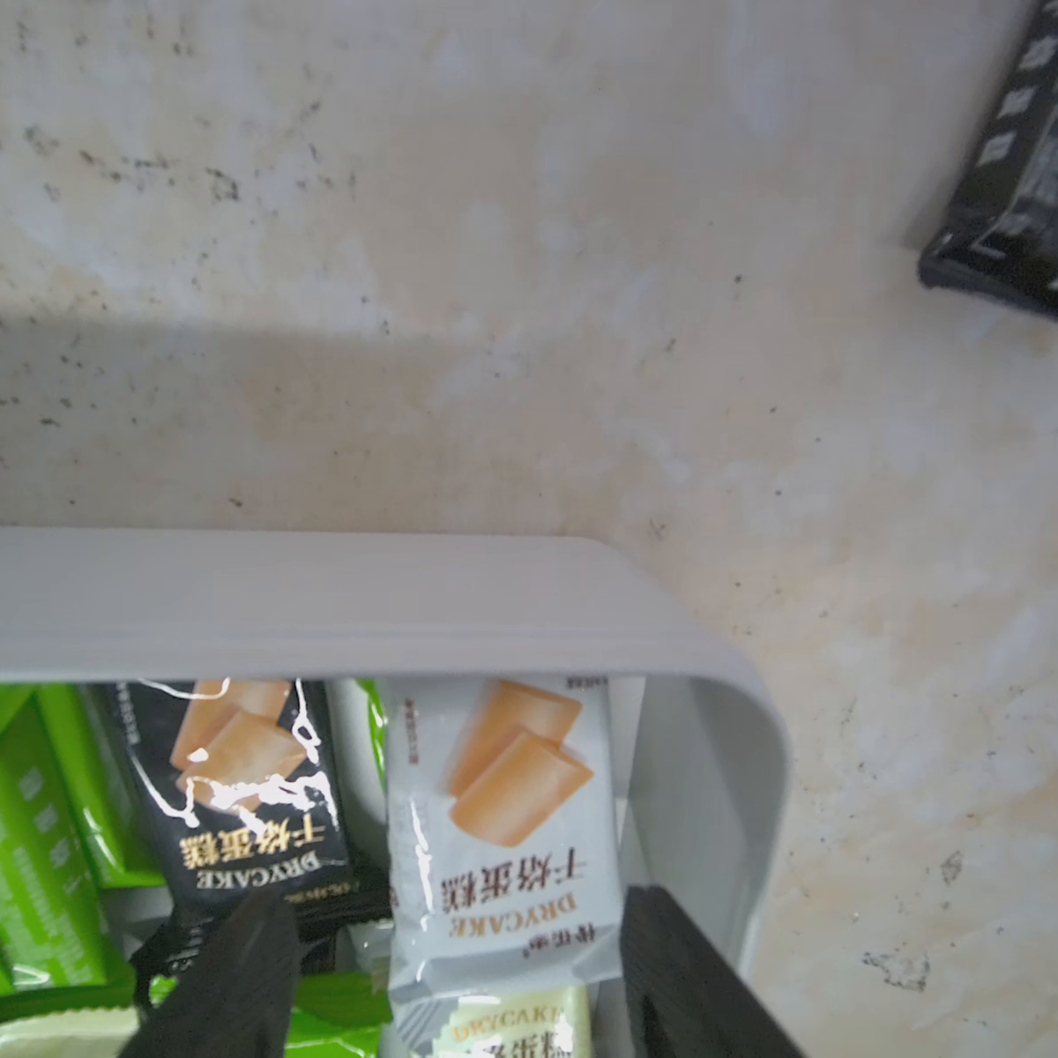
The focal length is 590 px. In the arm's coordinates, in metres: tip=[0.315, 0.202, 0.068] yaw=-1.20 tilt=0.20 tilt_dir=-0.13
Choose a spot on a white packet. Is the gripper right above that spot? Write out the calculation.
White packet: pixel (501, 795)
Going straight down, the gripper lands at: (456, 802)
Error right in the picture ≈ 0.009 m
Error up in the picture ≈ 0.000 m
Picture right, in the arm's axes = (cos(yaw), sin(yaw)) = (cos(-1.20), sin(-1.20)) = (0.362, -0.932)
Picture up, in the arm's axes = (-sin(yaw), cos(yaw)) = (0.932, 0.362)
Move = error right × picture right + error up × picture up = 0.009 × (0.362, -0.932) + 0.000 × (0.932, 0.362) = (0.003, -0.008) m
New position = tip + move = (0.315, 0.202) + (0.003, -0.008) = (0.318, 0.194) m
Length of the move = √(0.003² + (-0.008)²) = 0.009 m
Lined up (within 0.02 m)? 0.009 < 0.02, so yes
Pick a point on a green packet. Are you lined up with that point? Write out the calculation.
Green packet: pixel (100, 795)
Going straight down, the gripper lands at: (456, 802)
Error right in the picture ≈ -0.073 m
Error up in the picture ≈ -0.007 m
Picture right, in the arm's axes = (cos(yaw), sin(yaw)) = (cos(-1.20), sin(-1.20)) = (0.362, -0.932)
Picture up, in the arm's axes = (-sin(yaw), cos(yaw)) = (0.932, 0.362)
Move = error right × picture right + error up × picture up = -0.073 × (0.362, -0.932) + (-0.007) × (0.932, 0.362) = (-0.033, 0.066) m
New position = tip + move = (0.315, 0.202) + (-0.033, 0.066) = (0.282, 0.268) m
Length of the move = √((-0.033)² + 0.066²) = 0.074 m
Lined up (within 0.02 m)? 0.074 ≥ 0.02, so no
